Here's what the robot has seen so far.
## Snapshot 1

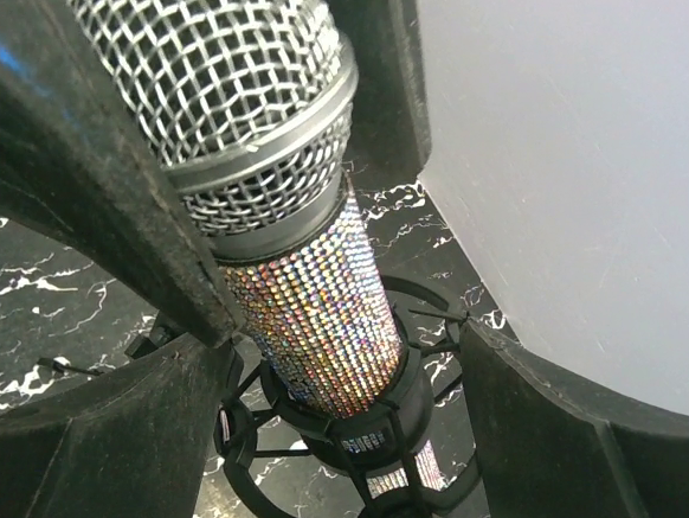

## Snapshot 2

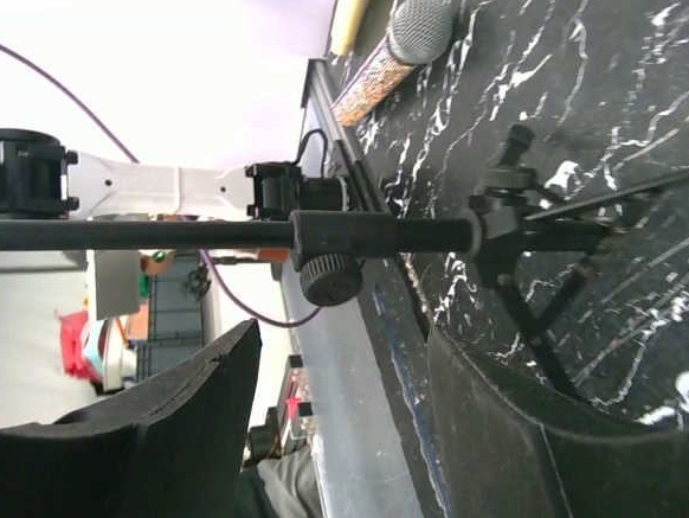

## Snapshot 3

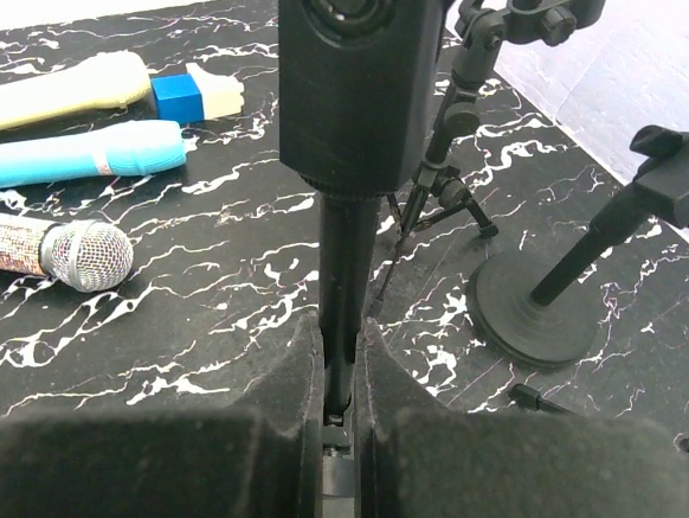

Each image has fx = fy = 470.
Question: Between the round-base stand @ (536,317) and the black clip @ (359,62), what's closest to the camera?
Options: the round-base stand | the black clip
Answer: the black clip

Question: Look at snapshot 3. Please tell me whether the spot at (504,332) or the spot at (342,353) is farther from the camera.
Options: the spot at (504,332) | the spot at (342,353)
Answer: the spot at (504,332)

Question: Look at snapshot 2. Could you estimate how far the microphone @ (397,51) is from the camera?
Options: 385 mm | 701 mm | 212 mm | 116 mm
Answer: 385 mm

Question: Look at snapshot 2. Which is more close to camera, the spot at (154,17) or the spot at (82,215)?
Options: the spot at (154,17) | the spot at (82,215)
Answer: the spot at (82,215)

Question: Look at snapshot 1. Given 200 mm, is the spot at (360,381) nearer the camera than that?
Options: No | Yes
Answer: Yes

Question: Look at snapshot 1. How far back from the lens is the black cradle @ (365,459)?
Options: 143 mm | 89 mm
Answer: 143 mm

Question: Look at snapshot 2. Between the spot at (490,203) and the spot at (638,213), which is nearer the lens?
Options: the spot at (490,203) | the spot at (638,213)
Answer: the spot at (490,203)

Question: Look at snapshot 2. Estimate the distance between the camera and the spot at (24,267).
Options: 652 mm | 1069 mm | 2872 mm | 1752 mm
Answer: 2872 mm

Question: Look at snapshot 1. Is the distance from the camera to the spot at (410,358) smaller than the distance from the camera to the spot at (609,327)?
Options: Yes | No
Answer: Yes

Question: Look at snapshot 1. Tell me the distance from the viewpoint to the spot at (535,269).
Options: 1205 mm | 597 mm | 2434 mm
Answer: 597 mm

